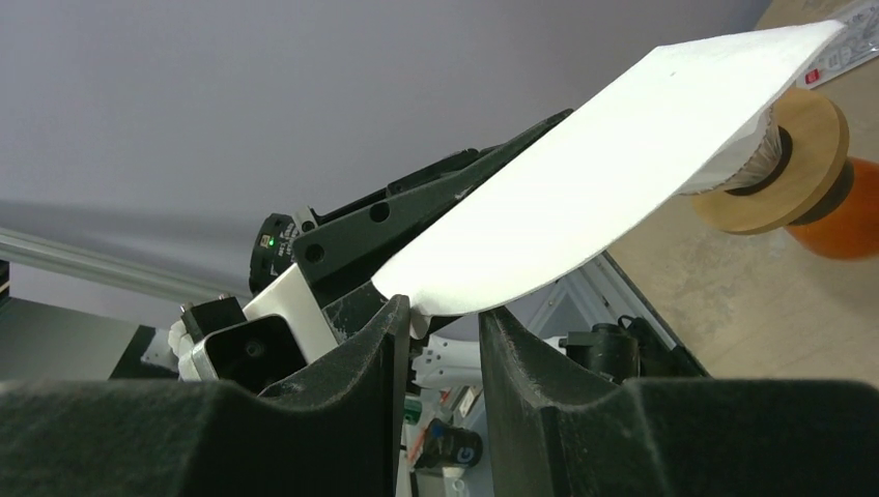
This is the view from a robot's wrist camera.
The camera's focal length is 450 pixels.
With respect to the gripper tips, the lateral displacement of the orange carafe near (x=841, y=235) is 340 mm right.
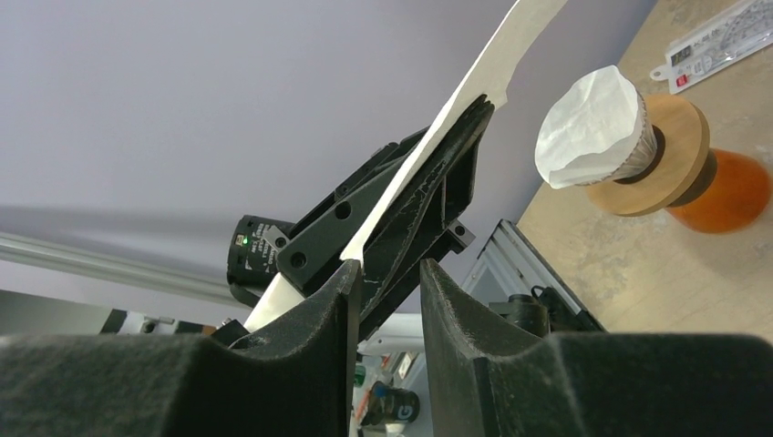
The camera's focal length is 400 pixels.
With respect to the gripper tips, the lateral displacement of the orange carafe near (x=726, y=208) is 337 mm right.
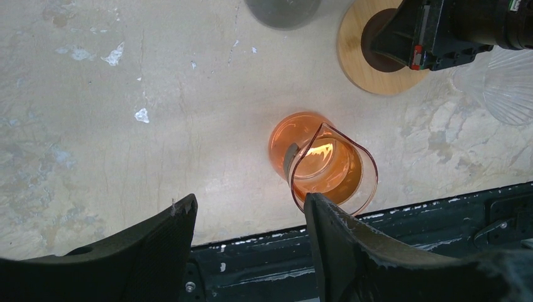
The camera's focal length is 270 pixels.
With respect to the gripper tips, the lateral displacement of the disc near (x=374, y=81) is 132 mm right.
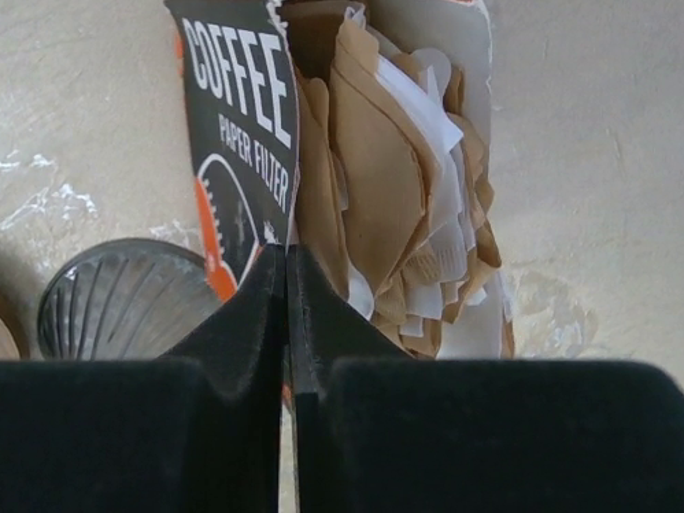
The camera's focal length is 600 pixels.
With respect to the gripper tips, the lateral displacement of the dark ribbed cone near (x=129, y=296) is 81 mm left.
